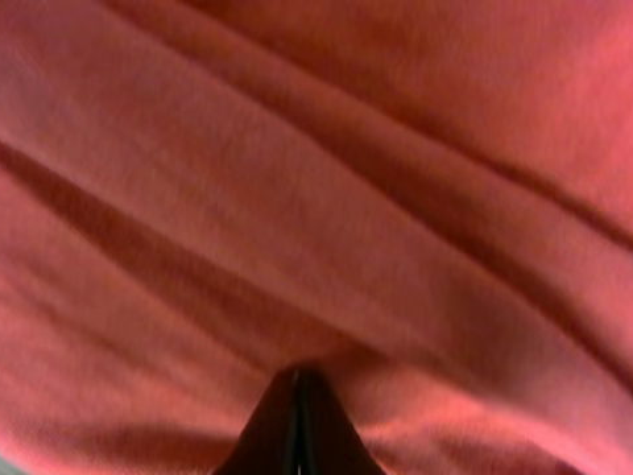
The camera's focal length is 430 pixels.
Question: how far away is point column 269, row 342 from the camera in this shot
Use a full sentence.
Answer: The distance between the lens and point column 269, row 342 is 9.1 centimetres.

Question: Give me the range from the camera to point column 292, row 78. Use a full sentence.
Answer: The picture puts point column 292, row 78 at a depth of 8.0 centimetres.

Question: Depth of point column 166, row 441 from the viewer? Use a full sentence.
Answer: From the viewpoint of this photo, point column 166, row 441 is 9.8 centimetres away.

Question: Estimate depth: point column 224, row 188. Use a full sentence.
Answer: The distance between the camera and point column 224, row 188 comes out to 8.4 centimetres.

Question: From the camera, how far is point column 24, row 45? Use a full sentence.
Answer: From the viewpoint of this photo, point column 24, row 45 is 8.1 centimetres away.

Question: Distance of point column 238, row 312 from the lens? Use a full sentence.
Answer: Measured from the camera, point column 238, row 312 is 9.0 centimetres away.

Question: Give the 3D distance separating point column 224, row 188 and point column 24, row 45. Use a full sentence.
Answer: The distance from point column 224, row 188 to point column 24, row 45 is 4.9 centimetres.

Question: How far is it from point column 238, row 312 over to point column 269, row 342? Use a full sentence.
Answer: The estimated distance from point column 269, row 342 to point column 238, row 312 is 0.9 centimetres.

